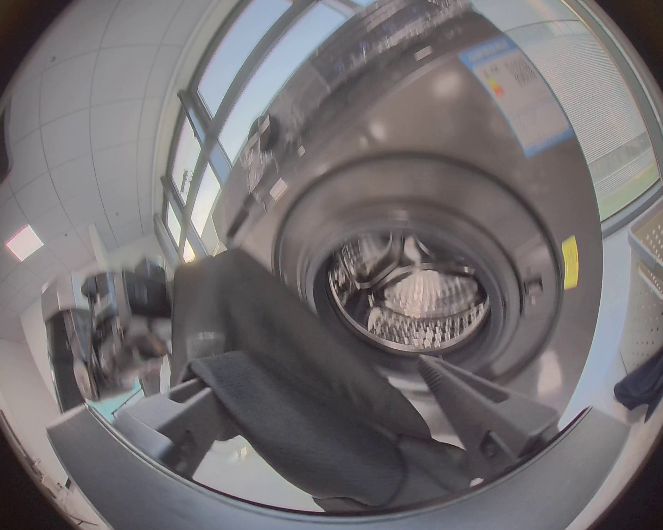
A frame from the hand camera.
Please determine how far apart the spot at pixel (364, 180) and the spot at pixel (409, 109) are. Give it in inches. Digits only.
3.5
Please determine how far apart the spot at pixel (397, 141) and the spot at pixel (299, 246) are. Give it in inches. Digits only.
8.2
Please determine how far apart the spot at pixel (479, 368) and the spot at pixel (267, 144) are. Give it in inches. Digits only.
17.6
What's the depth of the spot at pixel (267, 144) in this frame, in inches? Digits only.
8.1
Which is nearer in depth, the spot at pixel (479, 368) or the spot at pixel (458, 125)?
spot at pixel (458, 125)
